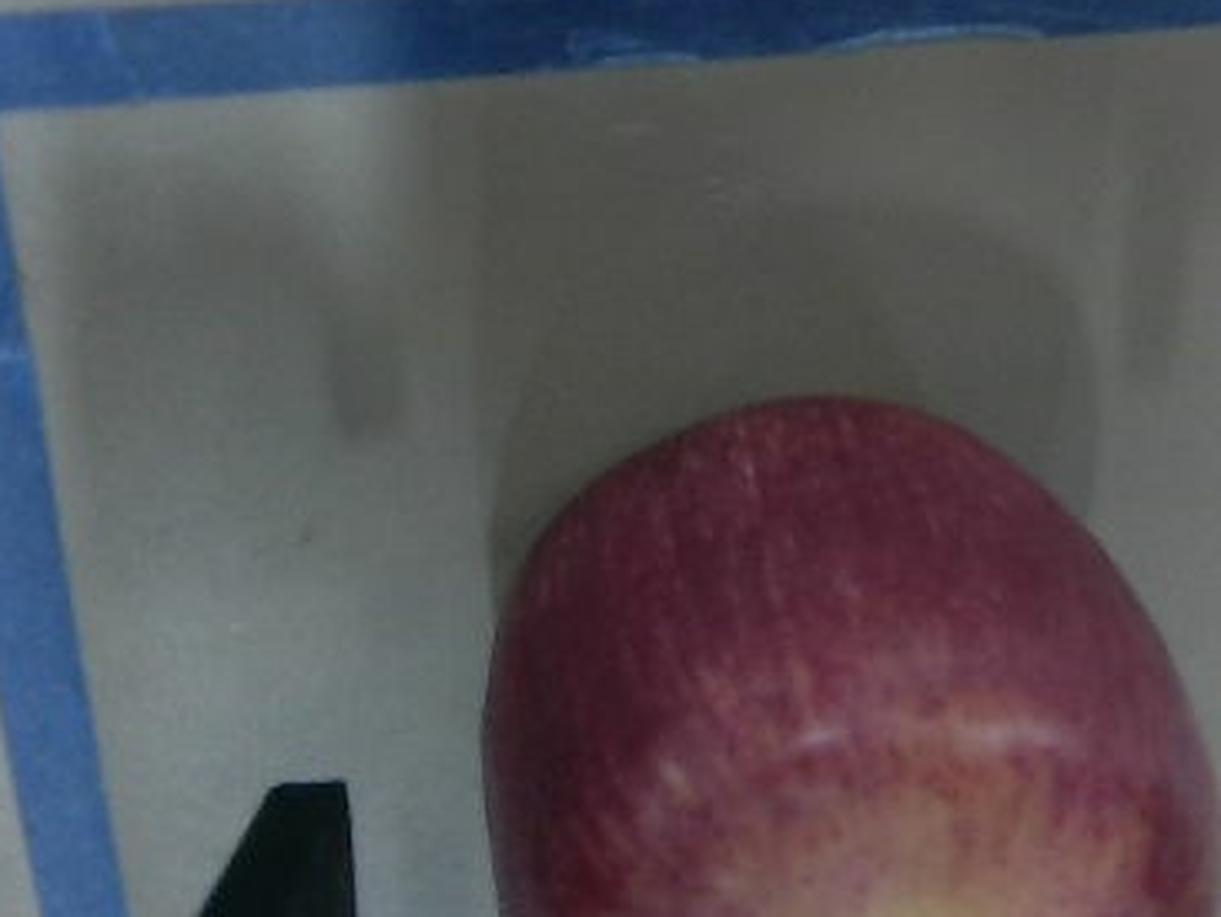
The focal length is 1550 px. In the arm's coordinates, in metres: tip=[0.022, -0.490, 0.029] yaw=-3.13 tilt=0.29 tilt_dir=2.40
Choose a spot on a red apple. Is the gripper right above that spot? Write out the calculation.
Red apple: pixel (854, 781)
Where the gripper would land: (815, 810)
Error right in the picture: about -0.003 m
Error up in the picture: about 0.019 m
Picture right, in the arm's axes = (cos(yaw), sin(yaw)) = (cos(-3.13), sin(-3.13)) = (-1.000, -0.012)
Picture up, in the arm's axes = (-sin(yaw), cos(yaw)) = (0.012, -1.000)
Move = error right * picture right + error up * picture up = -0.003 * (-1.000, -0.012) + 0.019 * (0.012, -1.000) = (0.003, -0.019) m
Goal = tip + move = (0.022, -0.490) + (0.003, -0.019) = (0.025, -0.509) m
Length of the move = sqrt(0.003^2 + (-0.019)^2) = 0.019 m
Lined up (within 0.02 m)? 0.019 < 0.02, so yes
